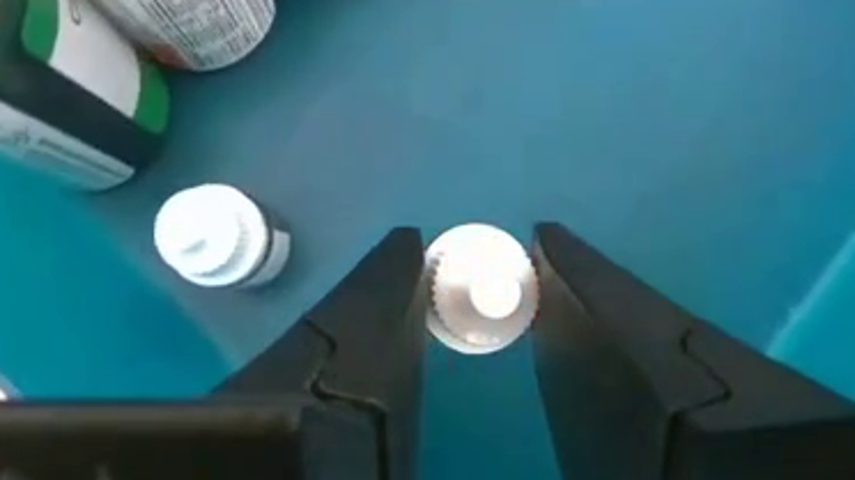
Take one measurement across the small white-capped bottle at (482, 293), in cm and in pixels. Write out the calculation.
True span ~ 1.7 cm
Opposite edges: (482, 223), (482, 354)
Span in pixels = 354 - 223 = 131 px
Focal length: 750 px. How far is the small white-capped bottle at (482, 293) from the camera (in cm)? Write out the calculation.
Depth = focal length * true span / span in pixels = 750 * 1.7 / 131 = 9.7 cm
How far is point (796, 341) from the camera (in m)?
0.16
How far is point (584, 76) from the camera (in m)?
0.17
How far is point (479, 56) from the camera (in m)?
0.17
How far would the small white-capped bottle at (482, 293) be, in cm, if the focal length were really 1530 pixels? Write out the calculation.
Depth = focal length * true span / span in pixels = 1530 * 1.7 / 131 = 19.9 cm
